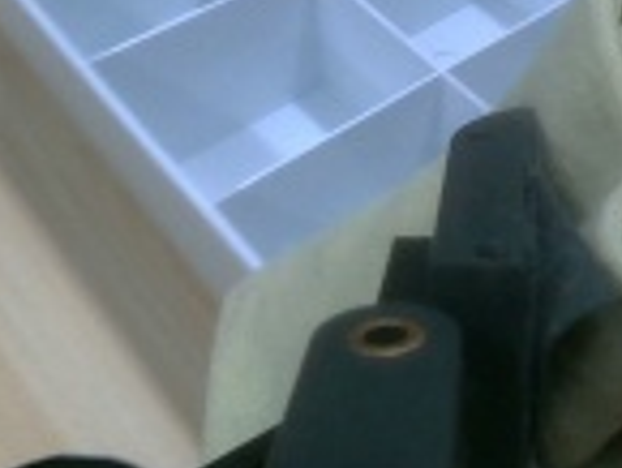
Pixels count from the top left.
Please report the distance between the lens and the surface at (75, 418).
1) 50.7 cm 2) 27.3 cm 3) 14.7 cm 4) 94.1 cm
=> 2
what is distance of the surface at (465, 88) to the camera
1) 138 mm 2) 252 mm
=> 2
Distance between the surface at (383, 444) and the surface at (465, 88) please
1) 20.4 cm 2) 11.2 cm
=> 1
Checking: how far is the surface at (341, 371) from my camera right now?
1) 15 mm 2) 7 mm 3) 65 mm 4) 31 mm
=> 3
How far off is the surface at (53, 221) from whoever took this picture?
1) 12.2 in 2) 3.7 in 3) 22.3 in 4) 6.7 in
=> 1
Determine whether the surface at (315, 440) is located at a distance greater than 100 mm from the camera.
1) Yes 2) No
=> 2
